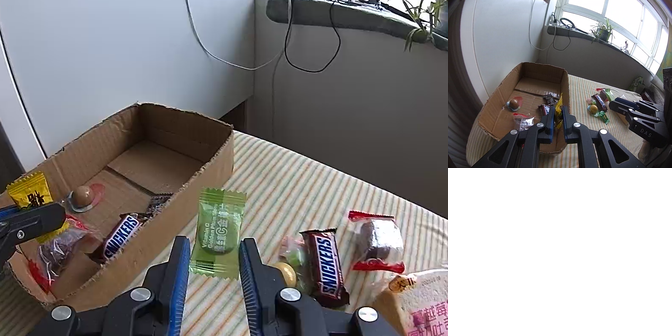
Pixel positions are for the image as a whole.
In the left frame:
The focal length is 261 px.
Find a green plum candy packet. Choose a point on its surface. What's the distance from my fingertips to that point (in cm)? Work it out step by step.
Where the fingertips would meet: at (213, 251), depth ≈ 12.9 cm
Green plum candy packet: at (217, 232), depth ≈ 12.5 cm
Forward = object depth - fingertip depth = 12.5 - 12.9 = -0.4 cm
Right of the fingertips ≈ 0.2 cm
Down from the fingertips ≈ -1.0 cm
Total distance = √(forward² + right² + down²) = √((-0.4)² + 0.2² + (-1.0)²) = 1.1 cm
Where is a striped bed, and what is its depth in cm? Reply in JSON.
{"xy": [294, 190], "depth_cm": 29.1}
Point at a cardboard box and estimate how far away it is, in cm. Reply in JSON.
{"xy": [209, 170], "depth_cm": 24.5}
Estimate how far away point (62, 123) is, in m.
0.328
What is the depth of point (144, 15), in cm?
36.1
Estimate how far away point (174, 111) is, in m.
0.324
